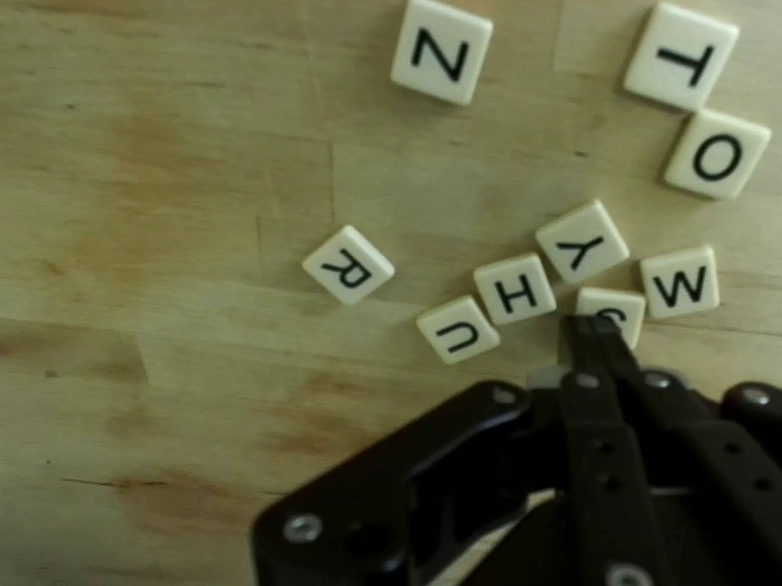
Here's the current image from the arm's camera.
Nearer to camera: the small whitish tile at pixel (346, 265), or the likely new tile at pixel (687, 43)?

The likely new tile is the nearer one.

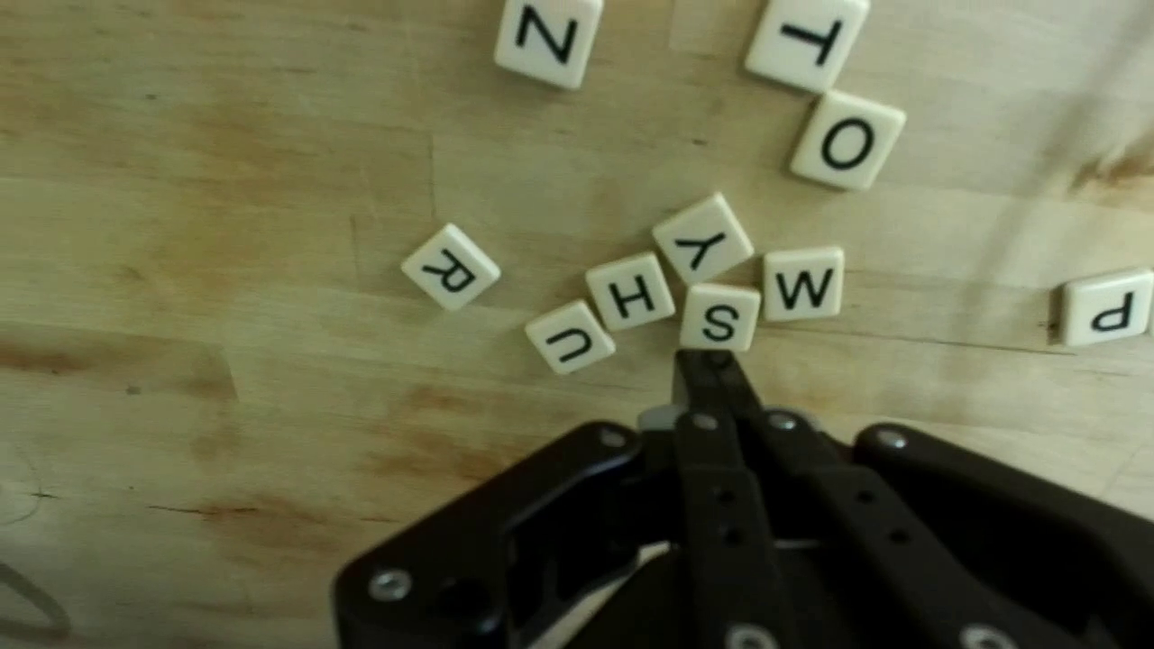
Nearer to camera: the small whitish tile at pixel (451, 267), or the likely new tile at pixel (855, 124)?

The likely new tile is the nearer one.

